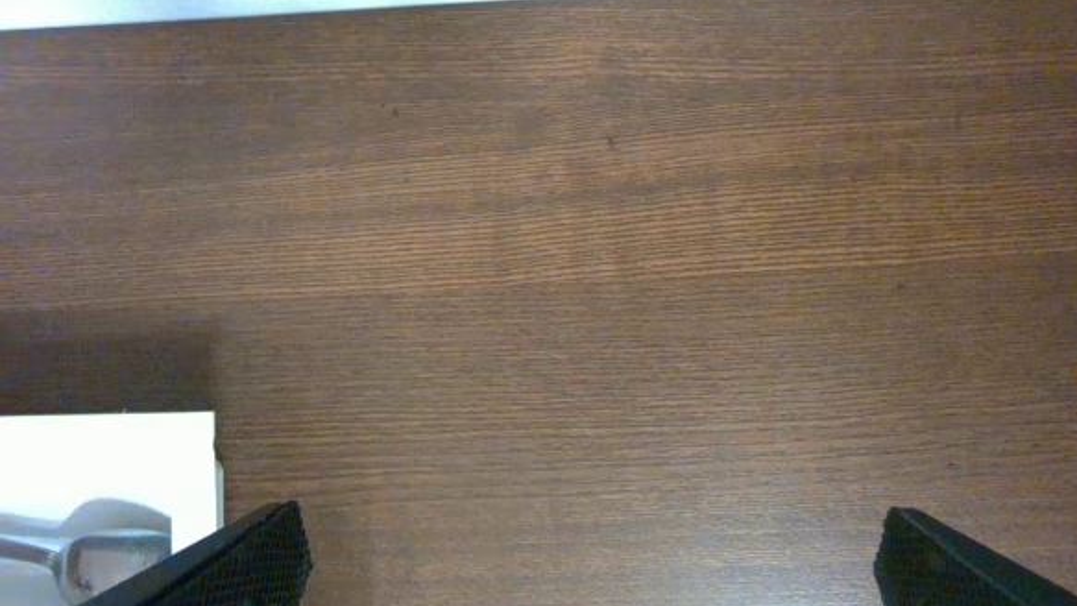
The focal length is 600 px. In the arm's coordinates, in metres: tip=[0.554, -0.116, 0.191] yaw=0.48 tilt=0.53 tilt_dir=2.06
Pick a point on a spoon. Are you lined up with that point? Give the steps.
Spoon: pixel (104, 557)
Where the gripper would land: (589, 427)
Offset right in the image ≈ -0.229 m
Offset up in the image ≈ -0.063 m
Image right, in the arm's axes = (cos(yaw), sin(yaw)) = (cos(0.48), sin(0.48)) = (0.887, 0.462)
Image up, in the arm's axes = (-sin(yaw), cos(yaw)) = (-0.462, 0.887)
Move = offset right × image right + offset up × image up = -0.229 × (0.887, 0.462) + (-0.063) × (-0.462, 0.887) = (-0.174, -0.162) m
Goal = tip + move = (0.554, -0.116) + (-0.174, -0.162) = (0.380, -0.278) m
Length of the move = √((-0.174)² + (-0.162)²) = 0.238 m
Lined up (within 0.02 m)? 0.238 ≥ 0.02, so no
